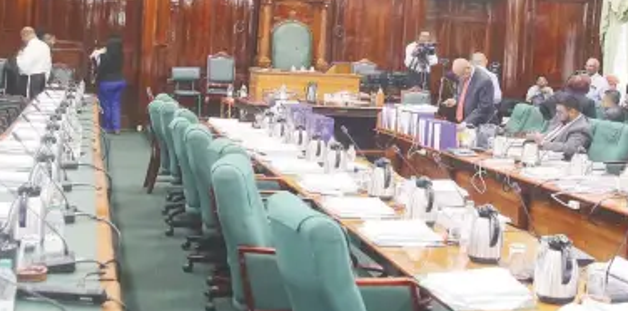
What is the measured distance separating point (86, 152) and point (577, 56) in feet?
32.7

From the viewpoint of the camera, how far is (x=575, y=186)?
4982mm

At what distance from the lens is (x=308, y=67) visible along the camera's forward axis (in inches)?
508

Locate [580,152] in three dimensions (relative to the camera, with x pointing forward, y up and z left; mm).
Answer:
(5468, 13, -1537)

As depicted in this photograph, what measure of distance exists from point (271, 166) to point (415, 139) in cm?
192

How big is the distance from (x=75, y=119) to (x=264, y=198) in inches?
111

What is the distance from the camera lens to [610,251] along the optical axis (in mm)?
4387

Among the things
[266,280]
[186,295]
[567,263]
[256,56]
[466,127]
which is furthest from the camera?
[256,56]

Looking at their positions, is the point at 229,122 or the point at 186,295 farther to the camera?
the point at 229,122

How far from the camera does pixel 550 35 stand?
546 inches

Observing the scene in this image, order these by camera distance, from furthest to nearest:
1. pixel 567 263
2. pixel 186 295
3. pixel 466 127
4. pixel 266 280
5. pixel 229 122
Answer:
pixel 229 122 > pixel 466 127 > pixel 186 295 > pixel 266 280 > pixel 567 263

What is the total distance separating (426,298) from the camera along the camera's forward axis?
3866mm

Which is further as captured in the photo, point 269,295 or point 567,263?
point 269,295

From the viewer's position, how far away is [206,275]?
533cm

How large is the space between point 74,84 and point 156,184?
12.7ft

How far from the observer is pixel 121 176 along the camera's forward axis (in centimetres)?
875

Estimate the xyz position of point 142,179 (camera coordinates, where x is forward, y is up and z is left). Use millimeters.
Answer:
(8622, -209, 1480)

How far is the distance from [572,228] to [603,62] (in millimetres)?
9503

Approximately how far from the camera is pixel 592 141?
261 inches

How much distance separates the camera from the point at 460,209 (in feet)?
12.1

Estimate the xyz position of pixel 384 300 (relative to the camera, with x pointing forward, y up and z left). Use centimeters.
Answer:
(287, -43, -21)

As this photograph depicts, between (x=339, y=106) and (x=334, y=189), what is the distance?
4711 mm

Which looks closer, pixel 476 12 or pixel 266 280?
pixel 266 280
